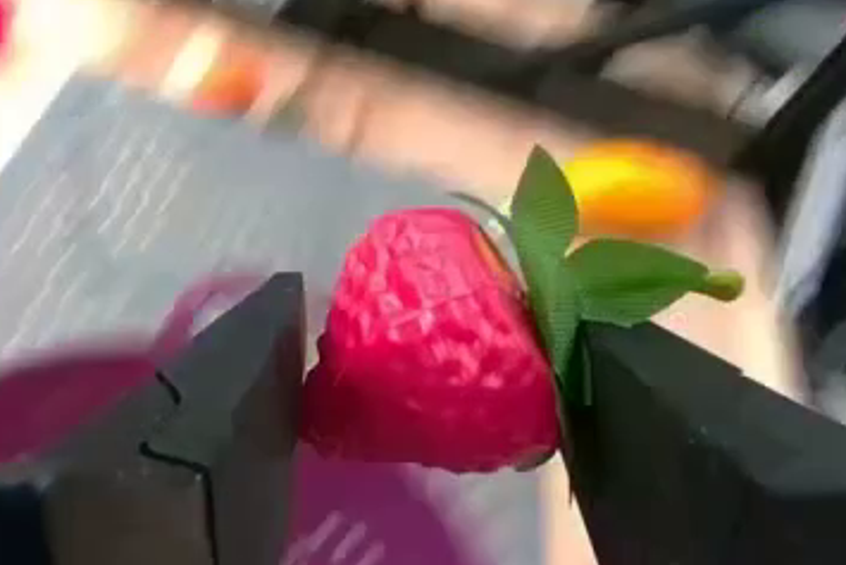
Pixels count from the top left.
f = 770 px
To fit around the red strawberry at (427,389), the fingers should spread 2.6 cm.
